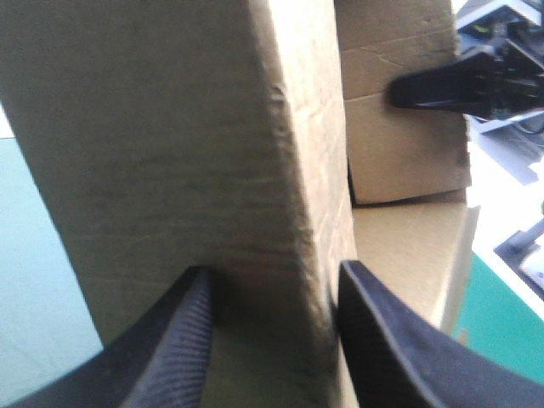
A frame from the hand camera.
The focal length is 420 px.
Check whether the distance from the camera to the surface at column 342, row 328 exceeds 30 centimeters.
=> No.
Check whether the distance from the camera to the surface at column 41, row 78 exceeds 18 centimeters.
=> No.
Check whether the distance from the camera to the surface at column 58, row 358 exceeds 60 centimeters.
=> No.
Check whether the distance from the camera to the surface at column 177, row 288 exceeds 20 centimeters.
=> No.
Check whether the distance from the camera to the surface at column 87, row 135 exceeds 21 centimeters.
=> No.
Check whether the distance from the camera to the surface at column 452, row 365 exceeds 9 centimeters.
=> No.
